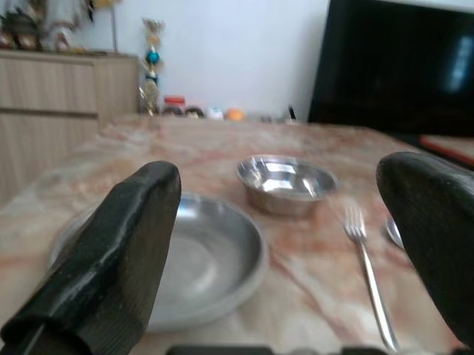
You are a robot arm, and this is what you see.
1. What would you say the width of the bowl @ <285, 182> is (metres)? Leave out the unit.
0.121
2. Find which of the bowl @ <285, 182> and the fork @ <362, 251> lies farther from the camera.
bowl
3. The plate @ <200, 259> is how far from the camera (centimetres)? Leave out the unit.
28.6
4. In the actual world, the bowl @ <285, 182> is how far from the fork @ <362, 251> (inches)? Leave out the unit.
6.1
